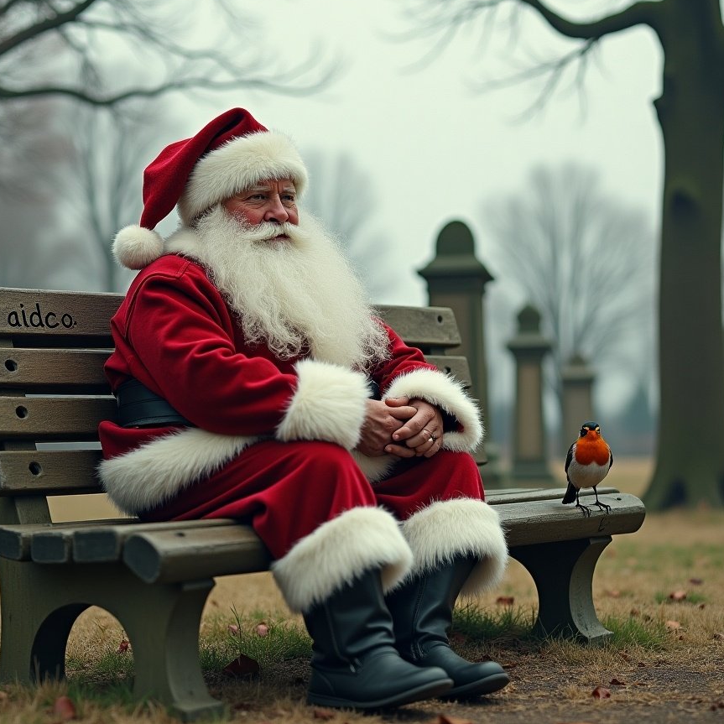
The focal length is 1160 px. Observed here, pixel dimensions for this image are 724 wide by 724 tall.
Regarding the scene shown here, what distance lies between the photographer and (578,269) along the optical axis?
5162 centimetres

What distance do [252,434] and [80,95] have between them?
47.2 feet

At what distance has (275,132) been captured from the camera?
4.18m

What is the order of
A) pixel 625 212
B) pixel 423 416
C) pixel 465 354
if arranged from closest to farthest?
pixel 423 416 < pixel 465 354 < pixel 625 212

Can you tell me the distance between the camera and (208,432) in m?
3.45

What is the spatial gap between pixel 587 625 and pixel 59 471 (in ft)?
6.85

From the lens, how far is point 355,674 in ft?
10.4

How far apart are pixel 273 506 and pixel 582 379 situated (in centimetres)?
2044

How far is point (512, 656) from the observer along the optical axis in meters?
4.26

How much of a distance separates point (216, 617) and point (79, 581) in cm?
167

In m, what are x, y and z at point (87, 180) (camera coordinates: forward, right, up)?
(44.45, -10.61, 7.01)

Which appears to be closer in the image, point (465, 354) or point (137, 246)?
point (137, 246)

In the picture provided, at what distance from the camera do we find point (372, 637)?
3.17 metres

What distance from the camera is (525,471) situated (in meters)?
16.8

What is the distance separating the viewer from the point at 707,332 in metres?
11.1

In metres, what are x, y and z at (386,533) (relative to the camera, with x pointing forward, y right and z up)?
(3.18, 0.07, -0.47)

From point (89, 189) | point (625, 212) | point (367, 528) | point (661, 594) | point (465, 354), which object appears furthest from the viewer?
point (625, 212)

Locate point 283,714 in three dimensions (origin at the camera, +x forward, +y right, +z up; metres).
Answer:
(3.16, -0.22, -0.96)

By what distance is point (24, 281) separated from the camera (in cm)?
5188

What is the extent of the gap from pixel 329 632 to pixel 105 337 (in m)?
1.45

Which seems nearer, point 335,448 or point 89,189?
point 335,448

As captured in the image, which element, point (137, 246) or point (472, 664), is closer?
point (472, 664)

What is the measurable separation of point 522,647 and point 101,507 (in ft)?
32.8
